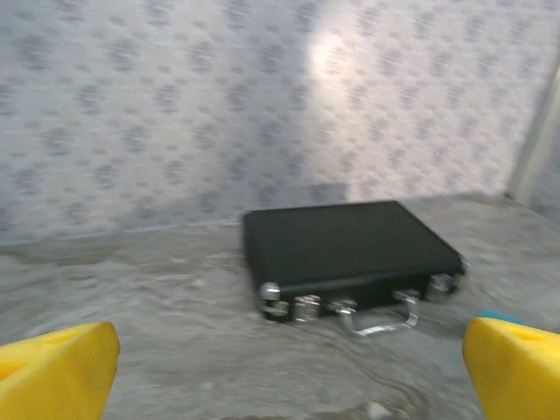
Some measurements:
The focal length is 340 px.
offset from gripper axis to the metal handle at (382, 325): 4.9 inches right, 10.1 inches down
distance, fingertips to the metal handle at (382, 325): 15.5 inches
